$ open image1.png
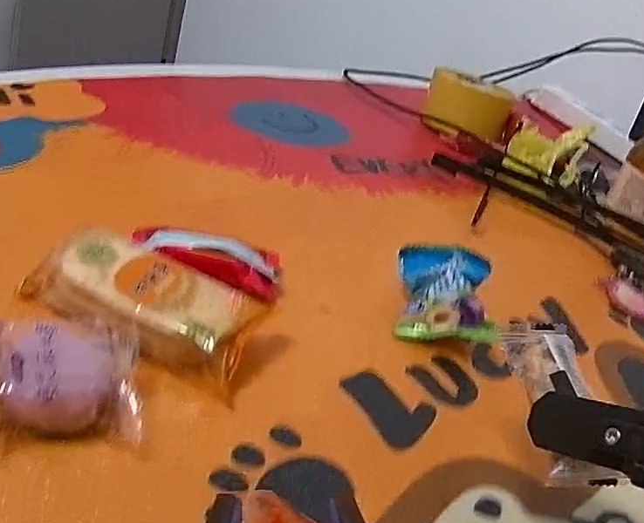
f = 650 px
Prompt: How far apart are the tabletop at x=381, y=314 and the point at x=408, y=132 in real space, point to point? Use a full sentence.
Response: The actual distance between the tabletop at x=381, y=314 and the point at x=408, y=132 is close to 28.1 centimeters.

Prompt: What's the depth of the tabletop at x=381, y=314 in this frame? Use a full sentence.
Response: From the look of it, the tabletop at x=381, y=314 is 30.7 centimeters from the camera.

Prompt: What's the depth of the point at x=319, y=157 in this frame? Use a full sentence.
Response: The estimated depth of the point at x=319, y=157 from the camera is 44.9 centimeters.

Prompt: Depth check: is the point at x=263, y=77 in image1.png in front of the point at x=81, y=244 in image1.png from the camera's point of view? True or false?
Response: False

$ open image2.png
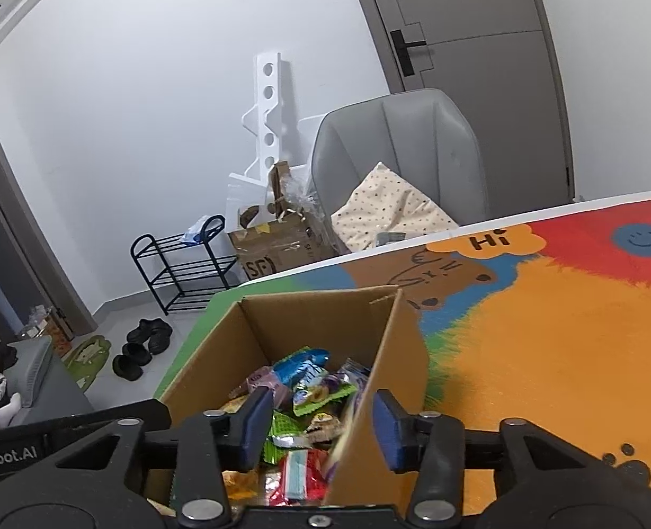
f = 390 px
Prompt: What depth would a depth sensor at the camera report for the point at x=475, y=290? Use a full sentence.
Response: The point at x=475, y=290 sits 41.7 centimeters from the camera.

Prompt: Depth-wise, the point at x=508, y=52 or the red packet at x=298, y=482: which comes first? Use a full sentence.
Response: Of the two, the point at x=508, y=52 and the red packet at x=298, y=482, the one nearest the camera is the red packet at x=298, y=482.

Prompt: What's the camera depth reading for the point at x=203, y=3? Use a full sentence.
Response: The range from the camera to the point at x=203, y=3 is 160.3 centimeters.

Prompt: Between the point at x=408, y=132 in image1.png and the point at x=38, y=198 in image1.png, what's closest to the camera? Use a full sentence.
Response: Looking at the point at x=408, y=132 in image1.png and the point at x=38, y=198 in image1.png, the camera sits closer to the point at x=38, y=198 in image1.png.

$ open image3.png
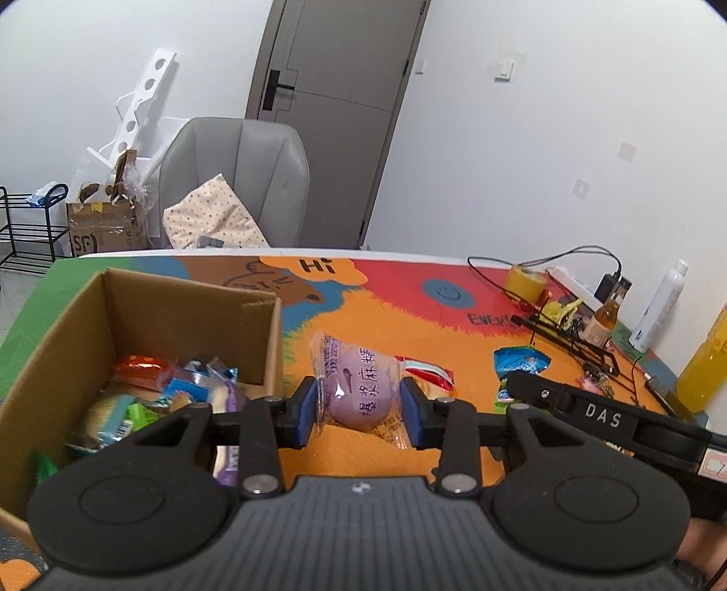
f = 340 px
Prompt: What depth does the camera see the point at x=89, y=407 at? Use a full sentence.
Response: The photo places the point at x=89, y=407 at a depth of 19.4 centimeters.

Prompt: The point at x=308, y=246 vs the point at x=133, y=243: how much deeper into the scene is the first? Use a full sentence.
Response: The distance from the camera to the point at x=308, y=246 exceeds that to the point at x=133, y=243 by 76.5 centimeters.

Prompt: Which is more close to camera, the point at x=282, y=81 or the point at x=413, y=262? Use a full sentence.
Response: Comparing how far the point at x=282, y=81 and the point at x=413, y=262 are from the camera, the nearer is the point at x=413, y=262.

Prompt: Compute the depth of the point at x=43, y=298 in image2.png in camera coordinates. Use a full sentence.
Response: The camera sees the point at x=43, y=298 in image2.png at a depth of 236.1 centimeters.

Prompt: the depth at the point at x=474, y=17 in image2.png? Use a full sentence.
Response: Looking through the camera, the point at x=474, y=17 in image2.png is about 149.9 centimeters away.

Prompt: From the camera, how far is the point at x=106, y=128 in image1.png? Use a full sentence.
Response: The distance from the camera to the point at x=106, y=128 in image1.png is 40.8 centimeters.

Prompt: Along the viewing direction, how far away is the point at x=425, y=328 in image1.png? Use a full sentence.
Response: From where the picture was taken, the point at x=425, y=328 in image1.png is about 29.3 centimeters away.

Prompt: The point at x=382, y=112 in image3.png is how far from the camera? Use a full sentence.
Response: Along the camera's viewing axis, the point at x=382, y=112 in image3.png is 176.9 centimeters out.

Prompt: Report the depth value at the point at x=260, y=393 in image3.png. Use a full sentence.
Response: Measured from the camera, the point at x=260, y=393 in image3.png is 27.2 centimeters away.

